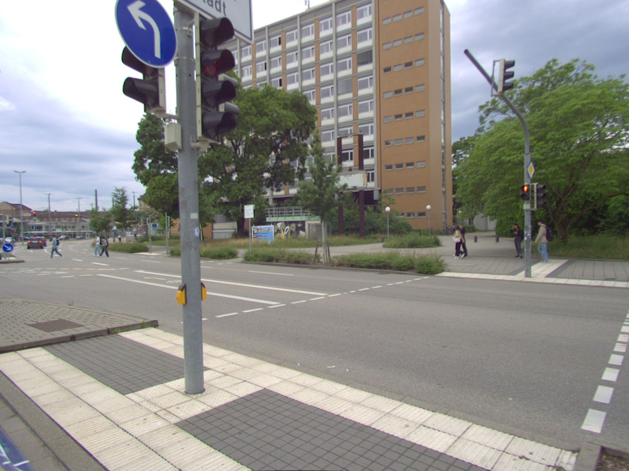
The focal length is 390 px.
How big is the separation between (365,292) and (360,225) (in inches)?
1123

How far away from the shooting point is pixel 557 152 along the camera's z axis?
52.5ft

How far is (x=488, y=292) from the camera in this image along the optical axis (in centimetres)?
1122

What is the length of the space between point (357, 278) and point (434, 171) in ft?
159

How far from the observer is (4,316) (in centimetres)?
716

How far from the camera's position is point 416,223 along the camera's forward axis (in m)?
58.2

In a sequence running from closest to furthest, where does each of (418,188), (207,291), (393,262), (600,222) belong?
(207,291) → (393,262) → (600,222) → (418,188)

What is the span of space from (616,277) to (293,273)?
1166 cm

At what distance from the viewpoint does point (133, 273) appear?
736 inches

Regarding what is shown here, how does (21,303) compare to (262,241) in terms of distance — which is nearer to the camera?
(21,303)

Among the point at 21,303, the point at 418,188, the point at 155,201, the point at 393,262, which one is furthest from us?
the point at 418,188

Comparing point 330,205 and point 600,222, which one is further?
point 600,222

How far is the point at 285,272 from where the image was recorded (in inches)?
711

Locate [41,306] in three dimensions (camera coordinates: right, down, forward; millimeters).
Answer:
(-6024, 1533, 8445)

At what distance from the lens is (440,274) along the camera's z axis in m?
15.6

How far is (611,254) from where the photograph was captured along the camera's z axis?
18.1 m

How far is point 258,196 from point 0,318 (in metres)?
35.8

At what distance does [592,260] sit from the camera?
17423 mm

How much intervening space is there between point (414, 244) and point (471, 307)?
64.5 ft

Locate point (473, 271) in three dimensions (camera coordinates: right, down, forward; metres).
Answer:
(6.39, 1.41, 16.07)

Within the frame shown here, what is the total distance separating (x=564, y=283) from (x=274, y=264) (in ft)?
44.6

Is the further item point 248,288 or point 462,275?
point 462,275

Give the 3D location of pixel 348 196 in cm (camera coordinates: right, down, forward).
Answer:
(174, -195, 2006)
